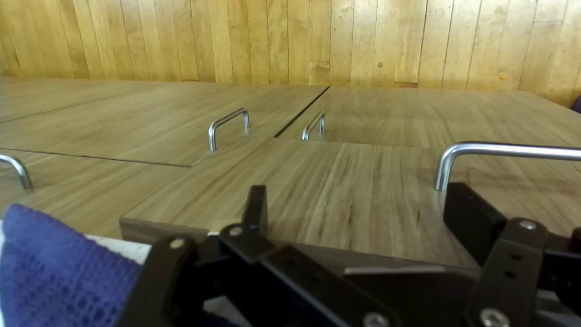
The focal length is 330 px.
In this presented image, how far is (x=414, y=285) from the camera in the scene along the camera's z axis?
0.09 metres

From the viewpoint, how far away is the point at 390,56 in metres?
0.86

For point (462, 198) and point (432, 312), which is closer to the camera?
point (432, 312)

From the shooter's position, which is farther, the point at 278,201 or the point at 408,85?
the point at 408,85

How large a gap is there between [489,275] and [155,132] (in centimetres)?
44.6

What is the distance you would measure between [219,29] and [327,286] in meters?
0.98

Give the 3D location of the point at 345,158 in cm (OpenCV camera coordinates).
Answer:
(3.9, -0.1, 24.8)

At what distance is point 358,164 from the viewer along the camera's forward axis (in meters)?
0.24

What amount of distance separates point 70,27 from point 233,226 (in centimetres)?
125.1

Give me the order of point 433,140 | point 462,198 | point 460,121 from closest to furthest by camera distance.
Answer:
point 462,198
point 433,140
point 460,121

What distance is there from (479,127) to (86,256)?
48.3cm

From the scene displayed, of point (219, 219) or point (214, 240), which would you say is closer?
point (214, 240)

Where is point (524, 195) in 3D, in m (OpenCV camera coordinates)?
(0.133, 0.020, 0.192)

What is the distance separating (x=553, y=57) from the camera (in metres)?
0.77

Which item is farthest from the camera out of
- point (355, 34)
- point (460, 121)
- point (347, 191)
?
point (355, 34)

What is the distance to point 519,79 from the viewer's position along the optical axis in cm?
80.1

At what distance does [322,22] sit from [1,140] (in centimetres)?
71.7

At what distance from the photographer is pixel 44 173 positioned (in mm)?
323

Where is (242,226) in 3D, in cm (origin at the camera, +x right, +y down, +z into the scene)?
(-1.8, 2.3, 11.6)

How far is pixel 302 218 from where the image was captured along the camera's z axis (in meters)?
0.17

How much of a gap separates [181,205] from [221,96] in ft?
1.83

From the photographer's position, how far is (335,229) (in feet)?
0.52

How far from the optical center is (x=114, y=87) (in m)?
0.84
